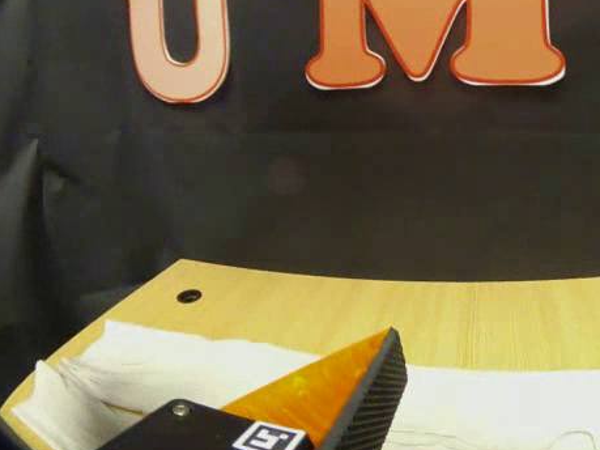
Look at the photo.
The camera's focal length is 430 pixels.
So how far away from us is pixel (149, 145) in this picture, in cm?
82.1 centimeters
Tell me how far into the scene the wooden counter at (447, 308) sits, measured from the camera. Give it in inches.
25.7 inches
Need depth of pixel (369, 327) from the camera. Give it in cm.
65.0 centimeters
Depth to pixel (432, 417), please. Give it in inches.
17.0 inches
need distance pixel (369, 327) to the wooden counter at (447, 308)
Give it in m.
0.136 meters
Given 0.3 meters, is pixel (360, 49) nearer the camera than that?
no
